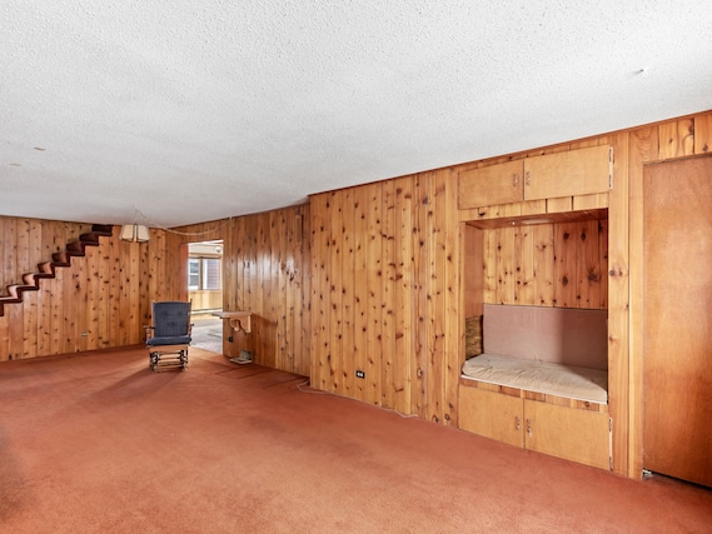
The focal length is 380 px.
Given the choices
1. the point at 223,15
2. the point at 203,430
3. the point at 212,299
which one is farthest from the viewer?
the point at 212,299

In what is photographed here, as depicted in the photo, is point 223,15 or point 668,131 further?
point 668,131

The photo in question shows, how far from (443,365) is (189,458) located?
87.3 inches

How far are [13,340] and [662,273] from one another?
842cm

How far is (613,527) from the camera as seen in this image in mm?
2109

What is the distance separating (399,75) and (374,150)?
114 cm

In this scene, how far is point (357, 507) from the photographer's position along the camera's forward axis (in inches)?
88.3

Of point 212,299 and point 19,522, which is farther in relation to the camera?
point 212,299

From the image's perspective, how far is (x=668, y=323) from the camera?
2638mm

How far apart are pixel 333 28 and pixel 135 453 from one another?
3.17m

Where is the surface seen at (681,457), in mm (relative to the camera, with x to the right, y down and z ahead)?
(2132, 1249, 2556)

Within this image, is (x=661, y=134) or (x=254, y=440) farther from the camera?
(x=254, y=440)

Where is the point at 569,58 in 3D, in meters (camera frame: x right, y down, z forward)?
(0.96, -0.93, 1.73)

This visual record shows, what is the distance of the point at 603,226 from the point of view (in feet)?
10.5

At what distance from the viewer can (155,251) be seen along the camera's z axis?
769 centimetres

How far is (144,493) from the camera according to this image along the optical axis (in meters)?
2.35

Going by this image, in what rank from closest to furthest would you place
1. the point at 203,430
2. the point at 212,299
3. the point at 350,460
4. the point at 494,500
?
the point at 494,500
the point at 350,460
the point at 203,430
the point at 212,299

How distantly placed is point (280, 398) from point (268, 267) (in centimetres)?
224

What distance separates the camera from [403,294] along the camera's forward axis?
12.4 ft

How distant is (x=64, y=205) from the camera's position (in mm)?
5233

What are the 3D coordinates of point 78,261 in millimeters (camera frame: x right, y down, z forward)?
(-4998, -87, 6696)

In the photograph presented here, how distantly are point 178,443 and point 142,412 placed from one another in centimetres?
98

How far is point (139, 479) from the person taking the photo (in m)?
2.50
